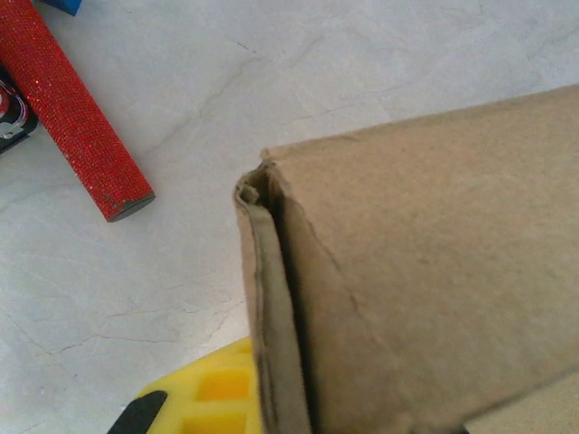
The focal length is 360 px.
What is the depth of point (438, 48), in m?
0.32
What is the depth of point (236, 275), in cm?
28.9
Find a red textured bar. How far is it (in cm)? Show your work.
Pixel: (33, 58)
Edges: (41, 122), (88, 92)
Apparent size = sqrt((88 - 41)^2 + (122 - 92)^2) = 56 px
Real size: about 3.6 cm
Distance = focal length * real size / apparent size = 360 * 3.6 / 56 = 23.1 cm
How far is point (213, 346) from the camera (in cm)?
28.6
